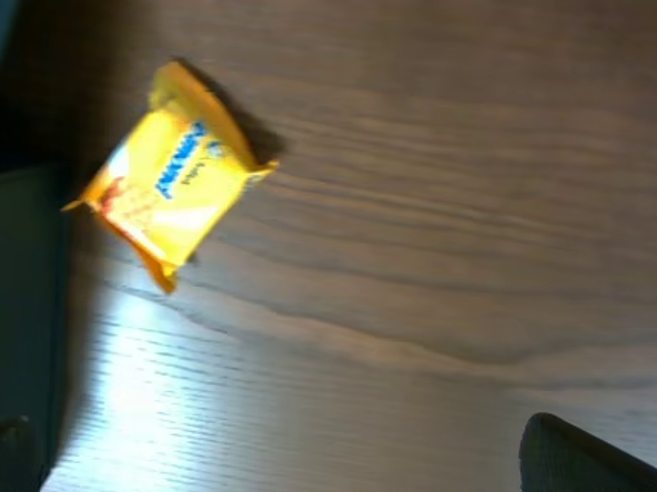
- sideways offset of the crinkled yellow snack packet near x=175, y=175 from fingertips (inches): left by 1.6
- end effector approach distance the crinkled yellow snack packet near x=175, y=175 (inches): 5.2
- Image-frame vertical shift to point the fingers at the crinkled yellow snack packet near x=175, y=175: up
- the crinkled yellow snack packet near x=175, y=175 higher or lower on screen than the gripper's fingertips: higher
